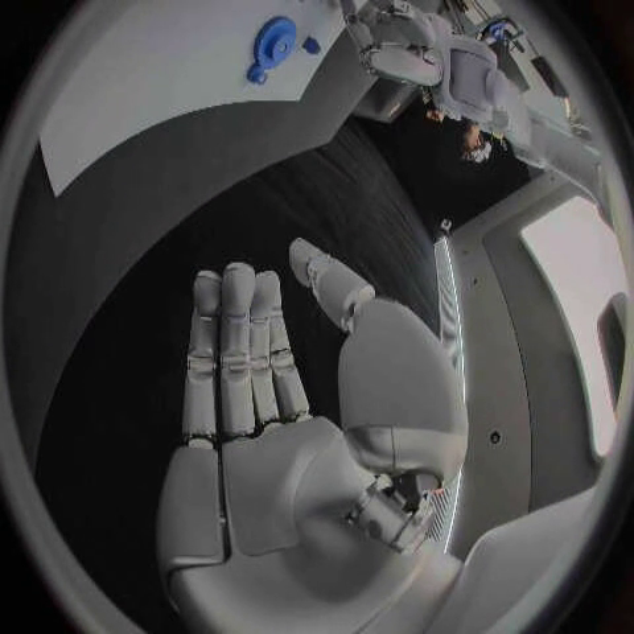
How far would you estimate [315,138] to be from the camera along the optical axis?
495 millimetres

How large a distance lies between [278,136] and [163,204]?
0.278 m

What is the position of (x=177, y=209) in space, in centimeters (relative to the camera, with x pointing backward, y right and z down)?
(-21.5, -21.4, -13.6)

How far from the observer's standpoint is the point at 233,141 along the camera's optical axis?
0.218 metres

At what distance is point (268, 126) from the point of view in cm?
26.0

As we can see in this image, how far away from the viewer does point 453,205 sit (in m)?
2.152

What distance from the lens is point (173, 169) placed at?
15.5 cm

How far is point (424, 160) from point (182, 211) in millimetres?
3065

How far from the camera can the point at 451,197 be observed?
82.50 inches

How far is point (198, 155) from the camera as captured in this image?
0.581 ft

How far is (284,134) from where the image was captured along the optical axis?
0.332 m

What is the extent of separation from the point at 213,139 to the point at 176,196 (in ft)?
0.278

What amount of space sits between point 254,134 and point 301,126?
0.624 feet

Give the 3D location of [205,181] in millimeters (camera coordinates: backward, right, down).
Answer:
(-233, -179, -181)

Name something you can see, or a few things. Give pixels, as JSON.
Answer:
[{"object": "gear", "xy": [274, 44]}]
